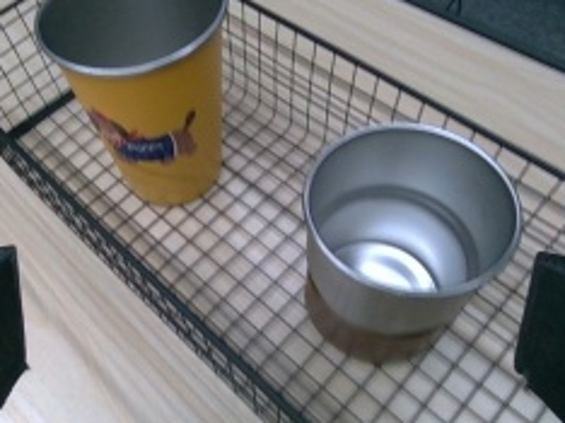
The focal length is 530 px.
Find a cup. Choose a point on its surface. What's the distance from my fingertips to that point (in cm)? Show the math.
Where the fingertips would meet: at (258, 257), depth ≈ 11.2 cm
Cup: at (129, 18), depth ≈ 27.0 cm
Forward = object depth - fingertip depth = 27.0 - 11.2 = 15.8 cm
Right of the fingertips ≈ -5.4 cm
Down from the fingertips ≈ -11.4 cm
Distance = √(forward² + right² + down²) = √(15.8² + (-5.4)² + (-11.4)²) = 20.2 cm
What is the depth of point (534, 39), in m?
1.29
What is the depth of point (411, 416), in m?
0.24
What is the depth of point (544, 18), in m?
1.32
